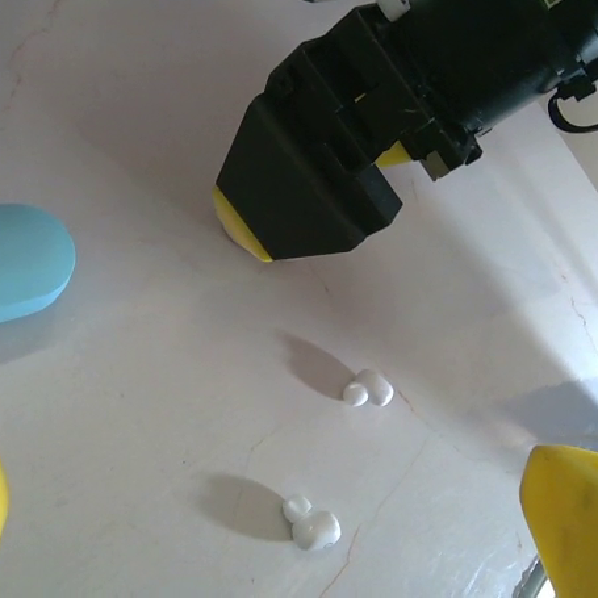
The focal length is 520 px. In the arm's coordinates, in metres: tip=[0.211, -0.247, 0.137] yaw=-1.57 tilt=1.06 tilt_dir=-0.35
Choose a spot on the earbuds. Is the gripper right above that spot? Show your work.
Earbuds: at (367, 389)
Going straight down, the gripper lands at: (86, 522)
Gap right in the image ~ 0.130 m
Gap up in the image ~ 0.067 m
Image right, in the arm's axes = (cos(yaw), sin(yaw)) = (cos(-1.57), sin(-1.57)) = (0.001, -1.000)
Image up, in the arm's axes = (-sin(yaw), cos(yaw)) = (1.000, 0.001)
Move = gap right * image right + gap up * image up = 0.130 * (0.001, -1.000) + 0.067 * (1.000, 0.001) = (0.067, -0.130) m
Goal = tip + move = (0.211, -0.247) + (0.067, -0.130) = (0.278, -0.377) m
Length of the move = sqrt(0.067**2 + (-0.130)**2) = 0.146 m
Lined up (within 0.02 m)? 0.146 >= 0.02, so no
